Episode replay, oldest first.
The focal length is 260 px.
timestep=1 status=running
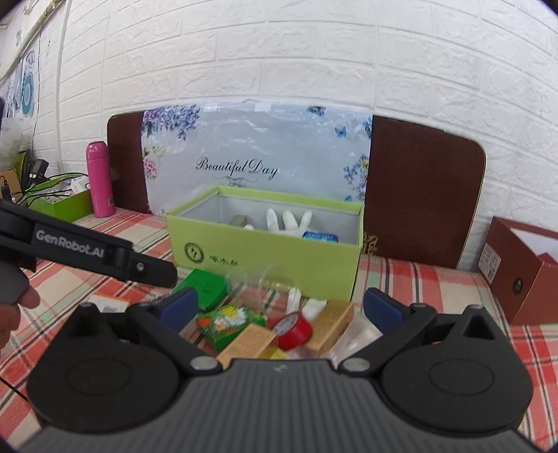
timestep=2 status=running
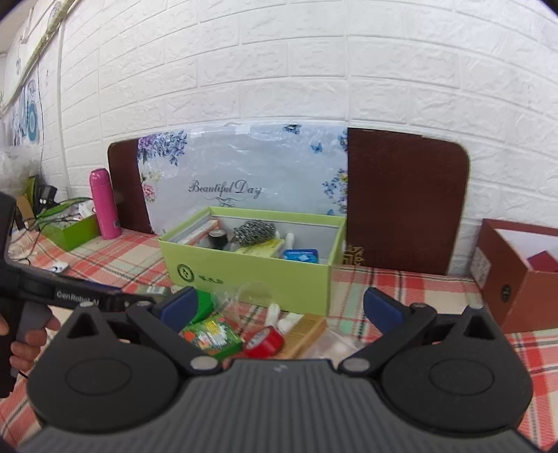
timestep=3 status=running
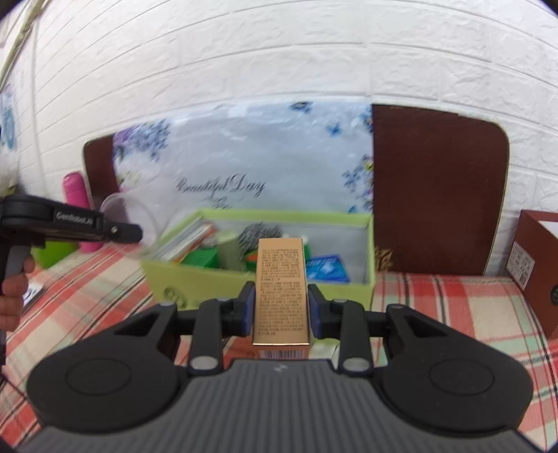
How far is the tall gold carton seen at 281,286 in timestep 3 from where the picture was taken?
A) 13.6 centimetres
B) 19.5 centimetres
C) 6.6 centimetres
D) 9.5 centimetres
A
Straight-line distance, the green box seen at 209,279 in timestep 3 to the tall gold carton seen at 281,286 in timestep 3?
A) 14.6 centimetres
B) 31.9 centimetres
A
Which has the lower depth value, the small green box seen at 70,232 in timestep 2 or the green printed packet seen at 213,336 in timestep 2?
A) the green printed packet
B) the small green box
A
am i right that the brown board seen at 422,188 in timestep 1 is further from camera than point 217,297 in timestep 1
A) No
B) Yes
B
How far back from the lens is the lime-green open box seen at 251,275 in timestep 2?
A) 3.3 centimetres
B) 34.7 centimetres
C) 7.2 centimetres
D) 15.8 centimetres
B
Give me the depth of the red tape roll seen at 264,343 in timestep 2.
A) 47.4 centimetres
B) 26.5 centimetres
B
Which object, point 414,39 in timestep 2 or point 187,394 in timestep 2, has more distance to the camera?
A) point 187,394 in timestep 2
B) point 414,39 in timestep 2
B
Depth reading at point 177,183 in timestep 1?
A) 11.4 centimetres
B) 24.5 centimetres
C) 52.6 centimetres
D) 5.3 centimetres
C
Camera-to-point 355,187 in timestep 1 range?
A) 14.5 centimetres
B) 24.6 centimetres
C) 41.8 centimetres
C
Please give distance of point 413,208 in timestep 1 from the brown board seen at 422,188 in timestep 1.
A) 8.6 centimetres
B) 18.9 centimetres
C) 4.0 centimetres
C
